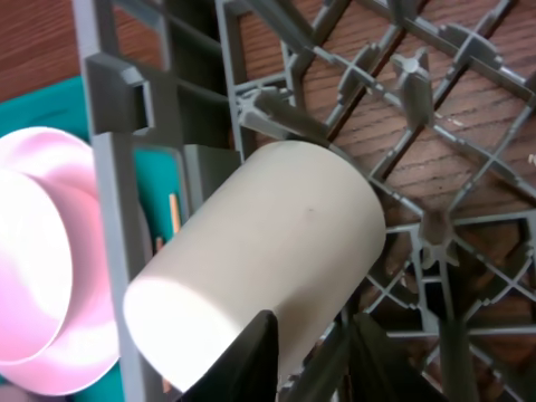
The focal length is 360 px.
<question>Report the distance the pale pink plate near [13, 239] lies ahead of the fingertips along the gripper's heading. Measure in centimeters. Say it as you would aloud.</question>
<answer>fifteen centimetres</answer>
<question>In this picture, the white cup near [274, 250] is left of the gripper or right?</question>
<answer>left</answer>
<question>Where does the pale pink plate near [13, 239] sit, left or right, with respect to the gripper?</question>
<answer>left</answer>
